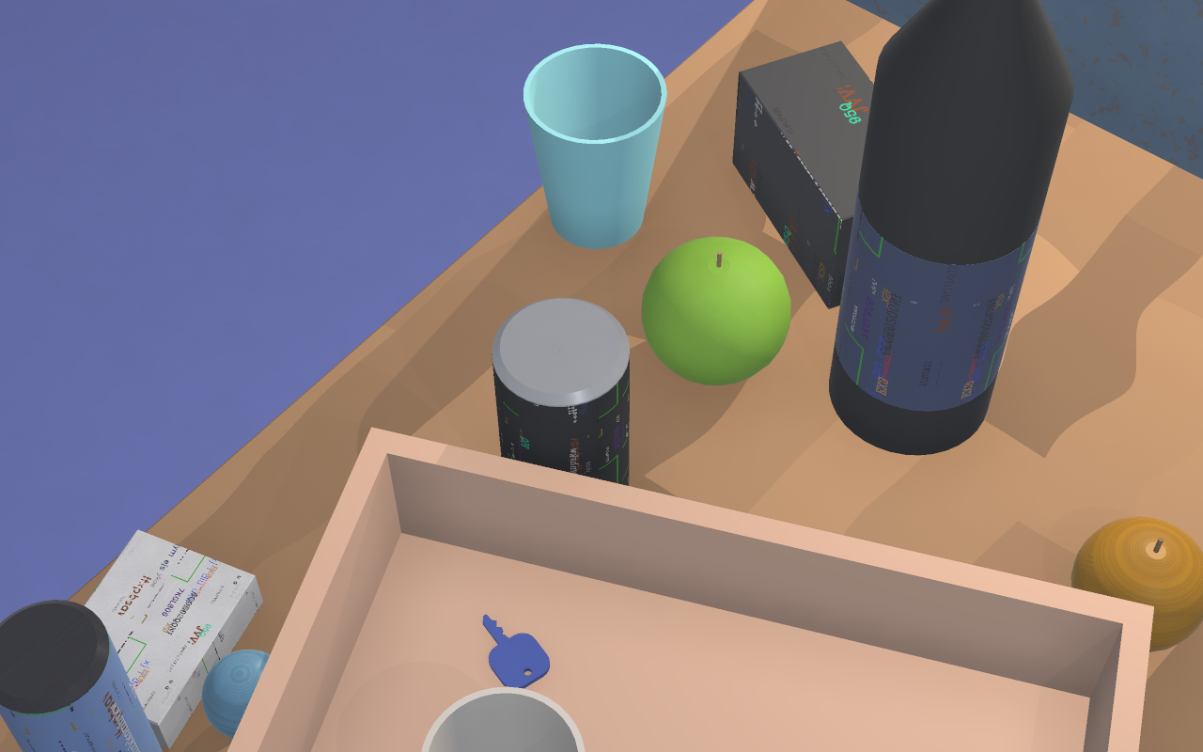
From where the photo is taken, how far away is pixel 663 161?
3.586 feet

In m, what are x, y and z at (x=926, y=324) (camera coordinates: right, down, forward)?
(0.159, -0.025, 0.872)

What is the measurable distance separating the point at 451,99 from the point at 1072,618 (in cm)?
178.3

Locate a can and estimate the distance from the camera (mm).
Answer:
(564, 388), 834 mm

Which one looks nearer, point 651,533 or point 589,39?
point 651,533

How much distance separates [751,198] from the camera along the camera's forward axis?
3.521 feet

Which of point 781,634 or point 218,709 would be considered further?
point 781,634

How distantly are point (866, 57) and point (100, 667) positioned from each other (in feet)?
2.119

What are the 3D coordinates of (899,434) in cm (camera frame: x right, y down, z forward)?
(15.8, 3.1, 94.5)

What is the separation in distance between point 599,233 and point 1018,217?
0.291 m

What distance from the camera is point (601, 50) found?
3.321 ft

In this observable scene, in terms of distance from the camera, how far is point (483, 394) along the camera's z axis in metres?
0.985

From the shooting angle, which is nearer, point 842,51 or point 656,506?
point 656,506

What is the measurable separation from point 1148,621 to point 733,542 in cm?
19.2

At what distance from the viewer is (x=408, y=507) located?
2.968 feet

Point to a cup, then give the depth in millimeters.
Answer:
(595, 107), 1041 millimeters

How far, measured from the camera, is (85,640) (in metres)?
0.741

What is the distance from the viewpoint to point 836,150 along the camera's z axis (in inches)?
39.01

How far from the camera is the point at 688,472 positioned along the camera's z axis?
952mm
